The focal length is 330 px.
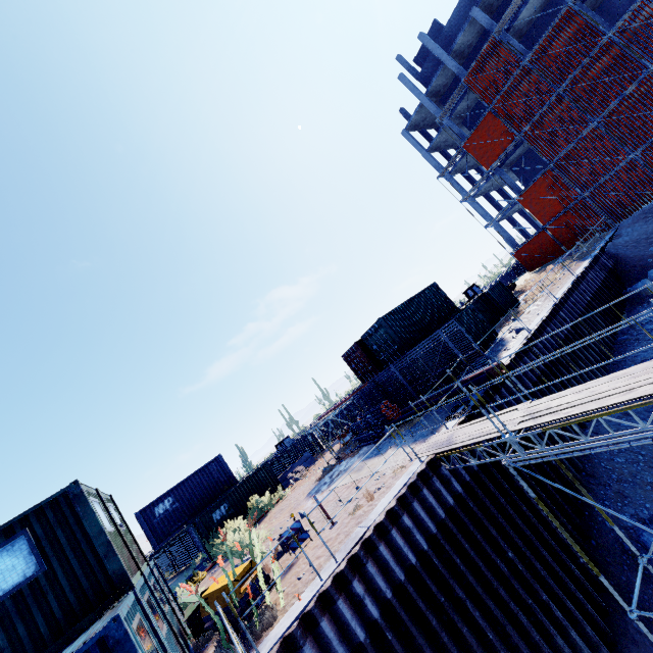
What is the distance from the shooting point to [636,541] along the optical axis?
9.95 meters

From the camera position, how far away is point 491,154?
1297 inches

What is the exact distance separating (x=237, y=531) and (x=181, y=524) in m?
5.55

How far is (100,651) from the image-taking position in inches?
181

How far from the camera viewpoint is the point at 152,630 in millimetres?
6492

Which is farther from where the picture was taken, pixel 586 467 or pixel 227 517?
pixel 227 517

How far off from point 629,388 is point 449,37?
45.9m

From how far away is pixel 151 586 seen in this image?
343 inches

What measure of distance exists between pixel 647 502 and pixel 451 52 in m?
41.1

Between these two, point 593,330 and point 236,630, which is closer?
point 236,630

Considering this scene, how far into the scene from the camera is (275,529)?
1644 centimetres

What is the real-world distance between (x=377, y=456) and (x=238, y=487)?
13.5m

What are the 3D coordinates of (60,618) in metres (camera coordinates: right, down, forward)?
(-5.08, 5.58, 6.23)

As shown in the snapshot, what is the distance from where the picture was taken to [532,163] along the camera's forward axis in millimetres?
35875

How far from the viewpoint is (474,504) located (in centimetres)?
973

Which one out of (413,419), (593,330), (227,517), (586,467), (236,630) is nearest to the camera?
(236,630)

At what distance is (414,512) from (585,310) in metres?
16.0

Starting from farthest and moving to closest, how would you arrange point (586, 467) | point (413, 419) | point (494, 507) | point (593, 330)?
1. point (593, 330)
2. point (413, 419)
3. point (586, 467)
4. point (494, 507)

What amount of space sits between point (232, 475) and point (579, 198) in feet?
124

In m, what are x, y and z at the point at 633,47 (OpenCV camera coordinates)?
(23.51, -21.39, 25.03)

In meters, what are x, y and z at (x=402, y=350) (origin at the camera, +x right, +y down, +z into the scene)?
(4.35, 1.37, 18.67)

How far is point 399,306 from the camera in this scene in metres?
20.0

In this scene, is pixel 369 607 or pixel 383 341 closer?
pixel 369 607
